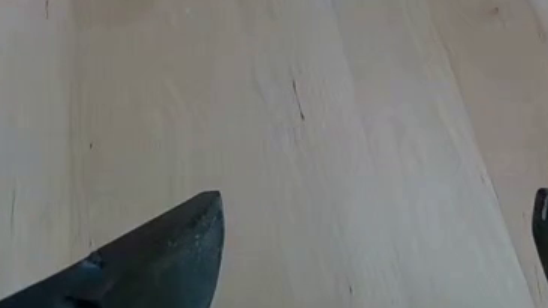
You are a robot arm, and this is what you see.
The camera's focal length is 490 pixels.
Depth of point <497, 260> from the viewer (m)? A rough figure will do. Just the number.
Answer:
0.19
Depth of point <24, 86> from the viewer (m)? A rough figure will do. Just the number.
Answer:
0.27
Depth of point <143, 203> from the viewer (m)? A rough figure will do. Just the number.
Answer:
0.23
Depth of point <469, 132> from the viewer (m)? A rough figure will do. Just the number.
Answer:
0.21
Depth of point <365, 113> from the viewer (m)? A rough figure will do. Just the number.
Answer:
0.22
